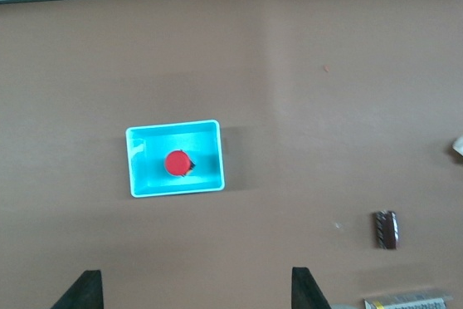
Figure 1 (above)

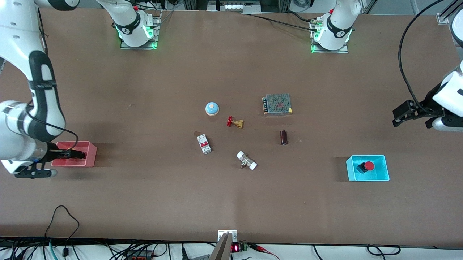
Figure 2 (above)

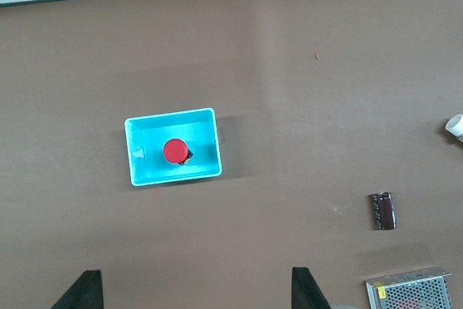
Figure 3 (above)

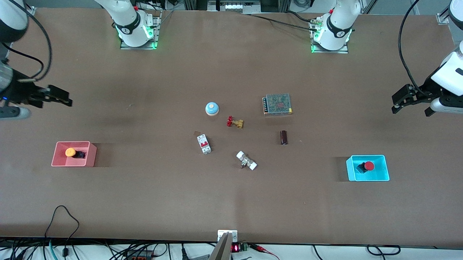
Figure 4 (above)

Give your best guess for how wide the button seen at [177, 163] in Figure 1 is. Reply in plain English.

About 3.9 centimeters across.

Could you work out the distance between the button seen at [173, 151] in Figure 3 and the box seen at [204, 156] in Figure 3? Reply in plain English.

Looks like 9.0 centimeters.

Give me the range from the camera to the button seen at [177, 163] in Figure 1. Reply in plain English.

The button seen at [177, 163] in Figure 1 sits about 48.8 centimeters away.

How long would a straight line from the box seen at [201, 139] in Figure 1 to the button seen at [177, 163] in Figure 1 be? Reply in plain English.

About 9.5 centimeters.

